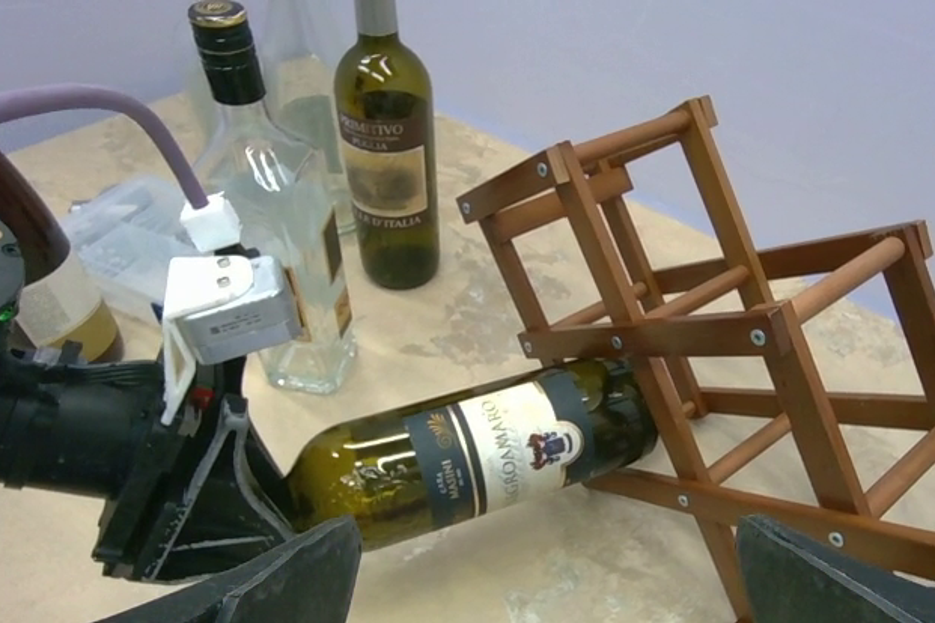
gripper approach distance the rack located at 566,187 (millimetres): 240
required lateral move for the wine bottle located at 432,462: left
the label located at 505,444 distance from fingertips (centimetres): 21.7
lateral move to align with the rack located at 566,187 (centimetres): right: 1.0
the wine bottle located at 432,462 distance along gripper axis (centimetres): 14.2
